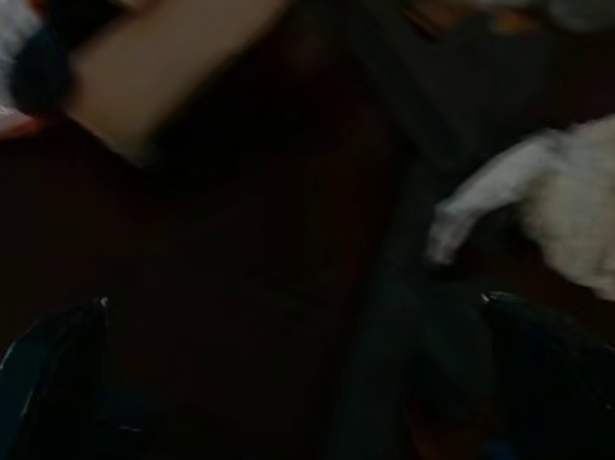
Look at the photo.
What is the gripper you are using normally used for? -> Grasping and holding objects
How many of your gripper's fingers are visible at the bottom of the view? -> Two
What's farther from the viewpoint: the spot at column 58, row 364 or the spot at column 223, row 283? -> the spot at column 223, row 283
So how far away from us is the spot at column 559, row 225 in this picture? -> 20.8 cm
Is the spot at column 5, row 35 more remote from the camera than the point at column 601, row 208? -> nope
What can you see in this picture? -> A dark, blurry view of a dark brown surface with a tan, box-like object at the upper left, a pale crumpled item on the right, a long dark grey shape between them, and parts of my gripper at the bottom.
